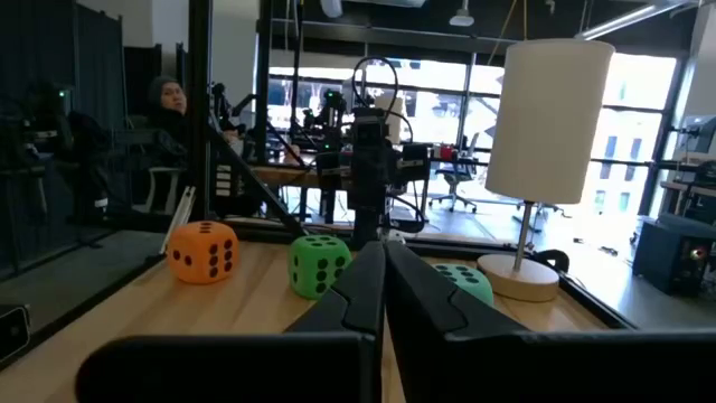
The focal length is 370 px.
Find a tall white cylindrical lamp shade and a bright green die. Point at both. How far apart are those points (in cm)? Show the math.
Tall white cylindrical lamp shade: pixel (555, 67), depth ≈ 52.2 cm
Bright green die: pixel (319, 255), depth ≈ 53.5 cm
Offset in the image plane ≈ 43.8 cm
Depth offset = 53.5 − 52.2 = 1.3 cm
Total distance = √(offset in the image plane² + depth offset²) = √(43.8² + 1.3²) = 43.8 cm
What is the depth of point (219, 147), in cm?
75.0
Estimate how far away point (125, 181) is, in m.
0.864
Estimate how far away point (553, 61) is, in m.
0.522
